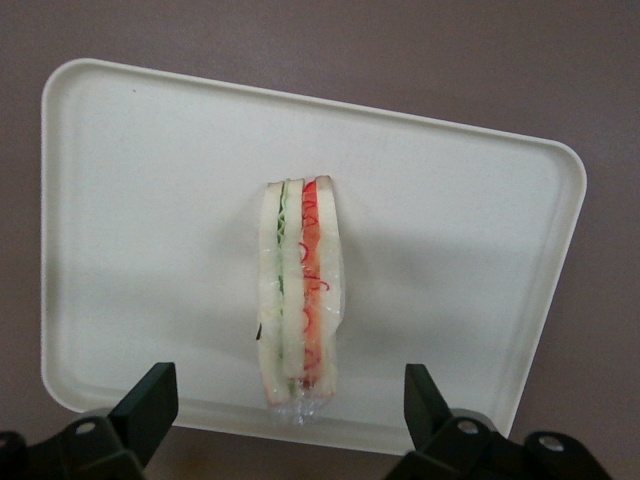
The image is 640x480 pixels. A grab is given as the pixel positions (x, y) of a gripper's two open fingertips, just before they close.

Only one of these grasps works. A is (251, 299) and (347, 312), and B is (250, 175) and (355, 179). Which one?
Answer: A

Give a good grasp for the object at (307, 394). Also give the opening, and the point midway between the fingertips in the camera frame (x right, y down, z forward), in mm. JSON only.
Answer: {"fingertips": [[246, 291], [357, 291]], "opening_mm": 75, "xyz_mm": [-14, 31, 260]}

